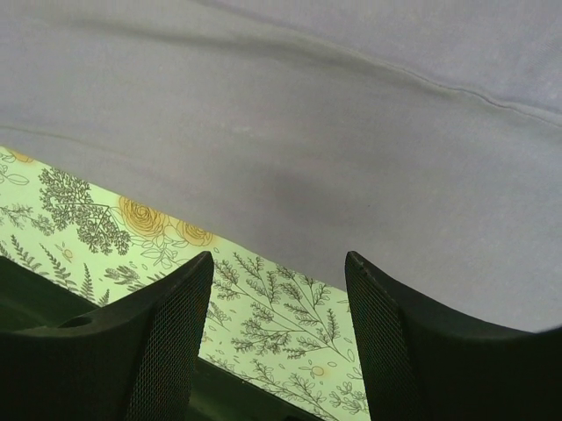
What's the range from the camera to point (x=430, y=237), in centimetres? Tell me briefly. In this image, the depth of point (x=430, y=237) is roughly 19.7 cm.
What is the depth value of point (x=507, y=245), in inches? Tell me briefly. The camera sees point (x=507, y=245) at a depth of 7.4 in.
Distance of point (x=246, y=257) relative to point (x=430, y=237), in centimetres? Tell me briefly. Taking depth into account, point (x=430, y=237) and point (x=246, y=257) are 11.7 cm apart.
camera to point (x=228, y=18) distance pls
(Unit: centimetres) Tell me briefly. The camera is separated from point (x=228, y=18) by 18.1 cm.
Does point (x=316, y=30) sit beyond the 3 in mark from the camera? yes
